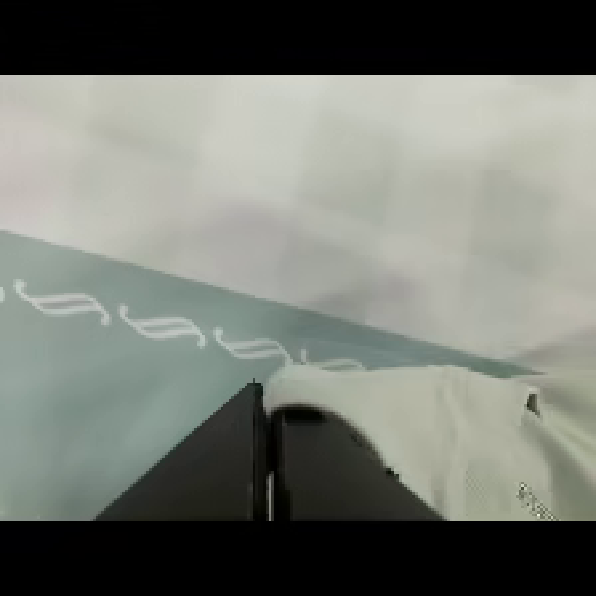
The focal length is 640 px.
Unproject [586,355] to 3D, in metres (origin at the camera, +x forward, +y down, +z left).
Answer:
(0.299, 0.022, -0.145)

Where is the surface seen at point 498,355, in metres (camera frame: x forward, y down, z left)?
(0.283, 0.021, -0.098)

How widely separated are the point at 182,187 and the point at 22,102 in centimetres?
6.1

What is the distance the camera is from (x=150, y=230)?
232 mm

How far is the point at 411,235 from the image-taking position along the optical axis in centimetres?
26.7

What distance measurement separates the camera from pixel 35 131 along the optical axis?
0.721ft

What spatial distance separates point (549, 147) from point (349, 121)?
10.0 centimetres

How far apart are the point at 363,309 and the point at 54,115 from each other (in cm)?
13.7

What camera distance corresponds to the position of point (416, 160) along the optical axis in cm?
26.7

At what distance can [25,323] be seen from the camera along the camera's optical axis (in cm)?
21.2

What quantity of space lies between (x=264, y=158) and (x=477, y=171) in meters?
0.097

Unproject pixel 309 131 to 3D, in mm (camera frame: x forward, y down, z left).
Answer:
(251, -69, -13)

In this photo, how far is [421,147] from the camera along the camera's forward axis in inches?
10.55

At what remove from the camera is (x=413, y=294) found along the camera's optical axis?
268mm

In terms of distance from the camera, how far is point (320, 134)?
0.253 meters

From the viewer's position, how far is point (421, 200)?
0.881 feet

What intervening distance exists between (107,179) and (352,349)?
0.375 feet

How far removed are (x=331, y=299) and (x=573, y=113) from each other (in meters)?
0.148
